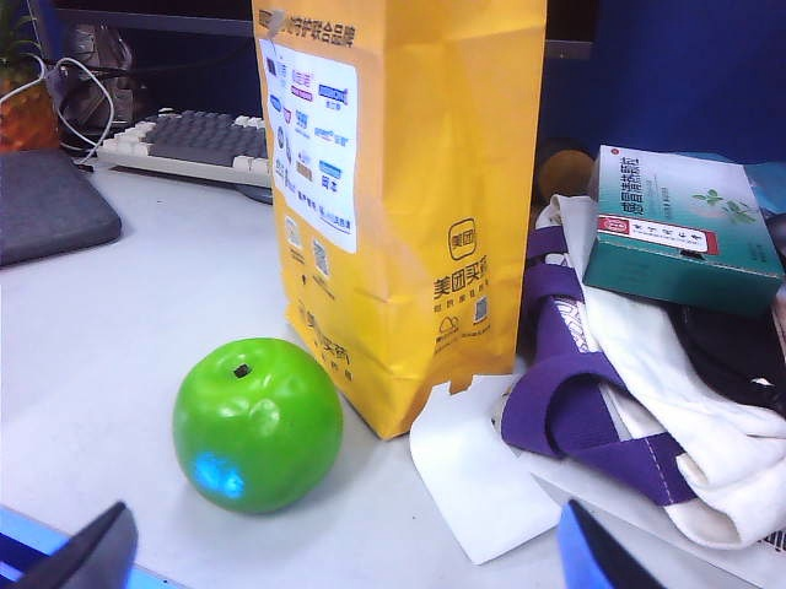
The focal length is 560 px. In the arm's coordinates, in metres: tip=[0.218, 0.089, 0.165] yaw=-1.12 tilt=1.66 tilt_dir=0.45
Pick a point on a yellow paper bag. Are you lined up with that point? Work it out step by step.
Yellow paper bag: pixel (399, 103)
Where the gripper would land, going straight down: below the picture
Gap right in the picture: about 0.004 m
Gap up in the picture: about 0.174 m
Picture right, in the arm's axes = (cos(yaw), sin(yaw)) = (cos(-1.12), sin(-1.12)) = (0.436, -0.900)
Picture up, in the arm's axes = (-sin(yaw), cos(yaw)) = (0.900, 0.436)
Move = gap right * picture right + gap up * picture up = 0.004 * (0.436, -0.900) + 0.174 * (0.900, 0.436) = (0.158, 0.072) m
Target = tip + move = (0.218, 0.089) + (0.158, 0.072) = (0.376, 0.161) m
Distance to move = sqrt(0.158^2 + 0.072^2) = 0.174 m
Lined up (within 0.02 m)? 0.174 >= 0.02, so no
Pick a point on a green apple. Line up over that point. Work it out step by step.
Green apple: pixel (258, 420)
Where the gripper would land, going straight down: below the picture
Gap right in the picture: about -0.054 m
Gap up in the picture: about 0.126 m
Picture right, in the arm's axes = (cos(yaw), sin(yaw)) = (cos(-1.12), sin(-1.12)) = (0.436, -0.900)
Picture up, in the arm's axes = (-sin(yaw), cos(yaw)) = (0.900, 0.436)
Move = gap right * picture right + gap up * picture up = -0.054 * (0.436, -0.900) + 0.126 * (0.900, 0.436) = (0.090, 0.104) m
Target = tip + move = (0.218, 0.089) + (0.090, 0.104) = (0.308, 0.193) m
Distance to move = sqrt(0.090^2 + 0.104^2) = 0.138 m
Lined up already (within 0.02 m)? 0.138 >= 0.02, so no
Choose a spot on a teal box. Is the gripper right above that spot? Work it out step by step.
Teal box: pixel (683, 236)
Where the gripper would land, going straight down: below the picture
Gap right in the picture: about 0.179 m
Gap up in the picture: about 0.258 m
Picture right, in the arm's axes = (cos(yaw), sin(yaw)) = (cos(-1.12), sin(-1.12)) = (0.436, -0.900)
Picture up, in the arm's axes = (-sin(yaw), cos(yaw)) = (0.900, 0.436)
Move = gap right * picture right + gap up * picture up = 0.179 * (0.436, -0.900) + 0.258 * (0.900, 0.436) = (0.310, -0.049) m
Target = tip + move = (0.218, 0.089) + (0.310, -0.049) = (0.528, 0.040) m
Distance to move = sqrt(0.310^2 + (-0.049)^2) = 0.314 m
Lined up (within 0.02 m)? 0.314 >= 0.02, so no
